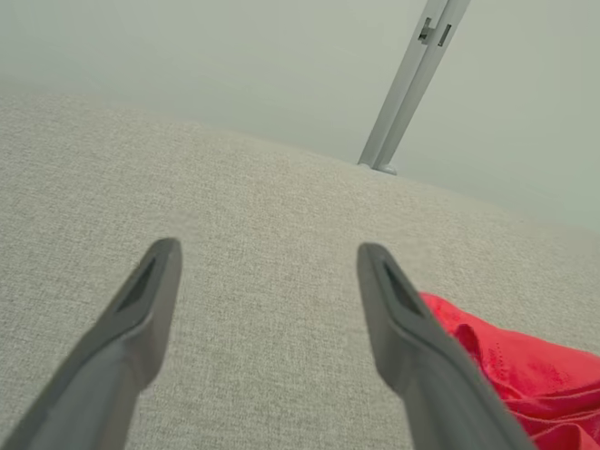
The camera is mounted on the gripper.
Prompt: Tell me the distance between the camera and the garment at column 583, row 401.
Response: 20.7 centimetres

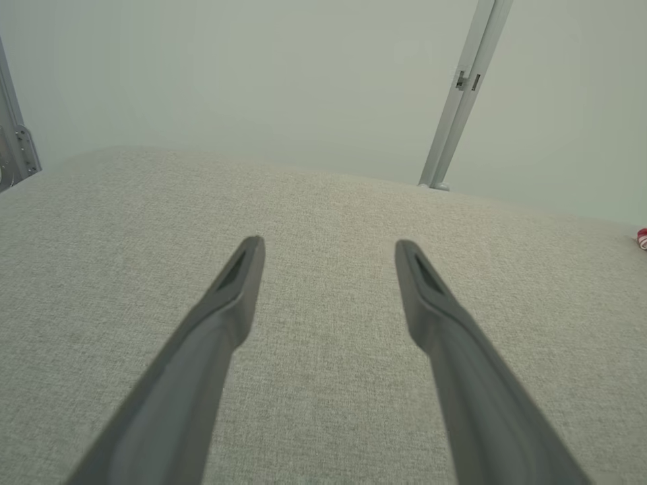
Prompt: Tell me the distance between the camera and point column 327, row 116.
Response: 70.5 centimetres

